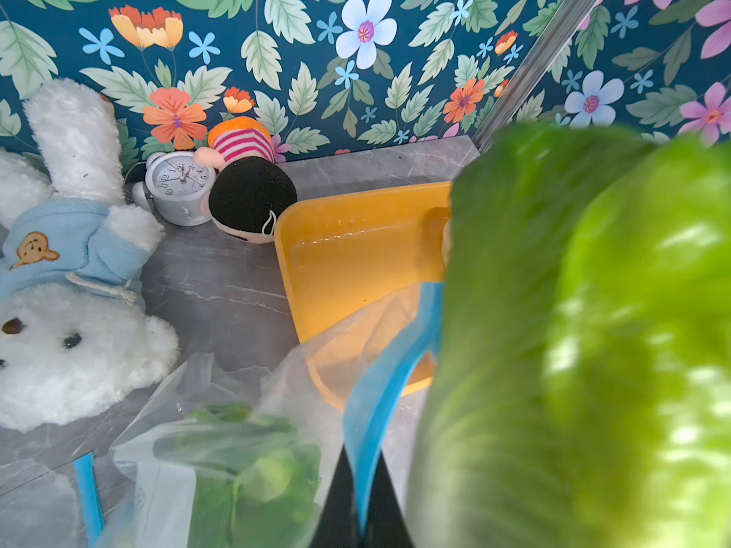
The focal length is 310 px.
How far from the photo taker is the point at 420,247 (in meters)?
0.499

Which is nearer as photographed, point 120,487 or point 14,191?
point 120,487

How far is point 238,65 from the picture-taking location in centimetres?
37.5

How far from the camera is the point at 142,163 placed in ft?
1.366

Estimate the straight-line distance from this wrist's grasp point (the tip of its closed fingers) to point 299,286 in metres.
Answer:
0.336

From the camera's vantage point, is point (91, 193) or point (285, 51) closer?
point (91, 193)

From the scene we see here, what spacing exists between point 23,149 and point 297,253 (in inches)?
12.75

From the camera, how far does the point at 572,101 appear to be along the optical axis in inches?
21.34

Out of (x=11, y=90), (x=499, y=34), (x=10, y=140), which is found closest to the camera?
(x=11, y=90)

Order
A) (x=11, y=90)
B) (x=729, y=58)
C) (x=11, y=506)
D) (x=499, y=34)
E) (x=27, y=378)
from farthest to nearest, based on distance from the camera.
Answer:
(x=499, y=34), (x=729, y=58), (x=11, y=90), (x=11, y=506), (x=27, y=378)

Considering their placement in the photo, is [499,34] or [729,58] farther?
[499,34]

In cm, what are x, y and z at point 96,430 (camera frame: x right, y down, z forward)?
(-26.7, 14.6, 30.2)

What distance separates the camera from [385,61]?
0.454m

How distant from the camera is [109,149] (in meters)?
0.325

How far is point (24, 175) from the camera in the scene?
0.322 meters

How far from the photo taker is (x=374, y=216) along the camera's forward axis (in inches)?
18.15

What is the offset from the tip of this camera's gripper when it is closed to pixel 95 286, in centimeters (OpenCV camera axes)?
(-24.5, -4.1, 18.3)

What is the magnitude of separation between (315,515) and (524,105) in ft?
2.371

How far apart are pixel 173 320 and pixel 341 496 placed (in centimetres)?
36.9

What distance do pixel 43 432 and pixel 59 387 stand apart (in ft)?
0.285

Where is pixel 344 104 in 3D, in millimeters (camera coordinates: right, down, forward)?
(-34, -250, 483)

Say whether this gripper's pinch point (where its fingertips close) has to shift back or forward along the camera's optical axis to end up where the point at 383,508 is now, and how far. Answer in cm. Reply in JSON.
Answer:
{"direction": "back", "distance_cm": 3.0}

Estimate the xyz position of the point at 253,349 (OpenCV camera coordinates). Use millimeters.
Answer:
(-137, 86, 373)

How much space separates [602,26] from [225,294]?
2.234 feet

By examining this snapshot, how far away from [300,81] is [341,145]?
0.138m

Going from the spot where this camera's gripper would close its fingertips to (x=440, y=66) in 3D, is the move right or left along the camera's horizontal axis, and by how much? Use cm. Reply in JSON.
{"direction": "right", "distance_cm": 12.3}

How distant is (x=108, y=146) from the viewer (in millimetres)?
324
